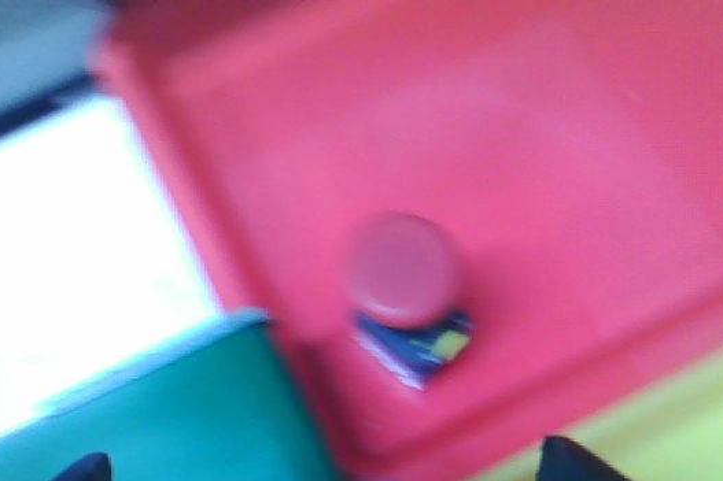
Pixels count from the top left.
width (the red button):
3.5 centimetres
